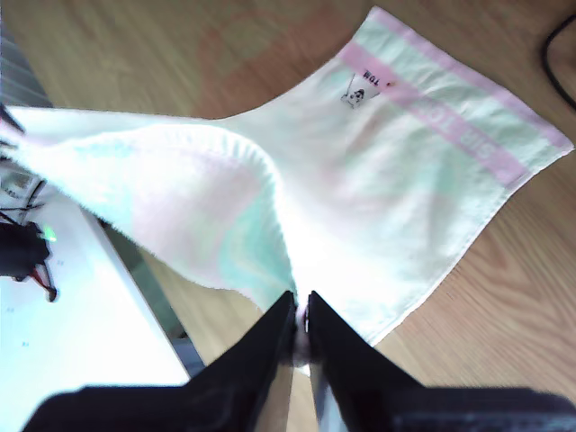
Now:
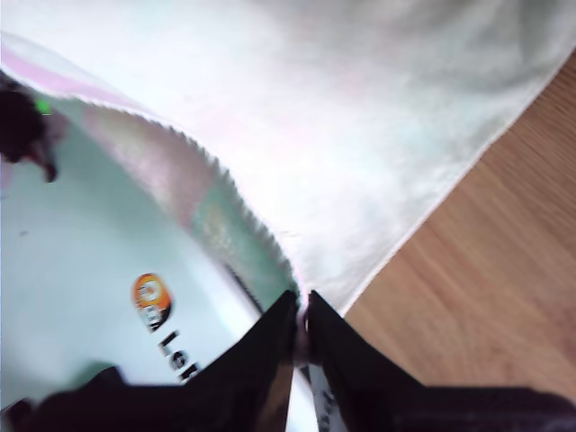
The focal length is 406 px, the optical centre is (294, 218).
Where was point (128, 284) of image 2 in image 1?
hidden
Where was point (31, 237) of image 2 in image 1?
[35, 347]
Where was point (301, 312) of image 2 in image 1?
on the gripper
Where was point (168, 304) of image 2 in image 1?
hidden
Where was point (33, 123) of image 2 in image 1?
[41, 249]
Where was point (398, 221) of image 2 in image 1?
hidden
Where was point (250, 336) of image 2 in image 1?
on the gripper
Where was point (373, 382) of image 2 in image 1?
on the gripper
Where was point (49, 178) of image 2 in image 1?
[51, 298]
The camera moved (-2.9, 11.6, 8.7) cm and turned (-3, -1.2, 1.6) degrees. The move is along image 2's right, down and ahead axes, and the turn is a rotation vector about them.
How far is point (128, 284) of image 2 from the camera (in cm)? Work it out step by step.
In image 1: hidden, so can't triangulate
Depth by eye ~ 36.7 cm
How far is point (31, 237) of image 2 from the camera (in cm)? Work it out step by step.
In image 1: (35, 347)
Lens distortion: small
With the camera's turn undone = (35, 347) rotated by (3, 1.2, -1.6) degrees = (54, 329)
Shift in y = 329 - 237 = 92 px
Pixels from centre = 329 - 218 = 111 px
Depth = (focal length * move down - pixels from centre * move ahead) / shift = (406 * 11.6 - 111 * 8.7) / 92 = (4709.6 - 965.7) / 92 = 3743.9 / 92 = 40.7 cm
